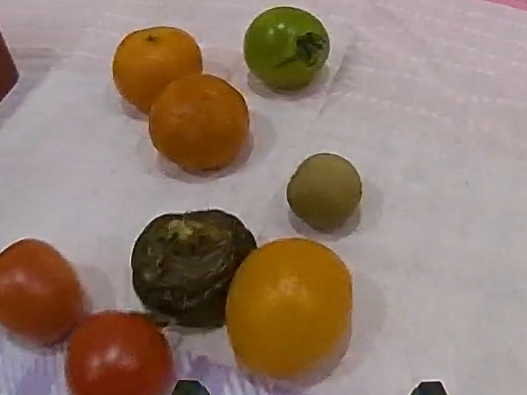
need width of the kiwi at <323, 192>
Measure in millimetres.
Approximately 24 millimetres.
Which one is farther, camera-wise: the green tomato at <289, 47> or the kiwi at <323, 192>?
The green tomato.
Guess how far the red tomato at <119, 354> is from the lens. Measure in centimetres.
Approximately 14.0 centimetres.
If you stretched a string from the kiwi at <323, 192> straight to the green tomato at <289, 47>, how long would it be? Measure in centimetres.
Approximately 7.6 centimetres.
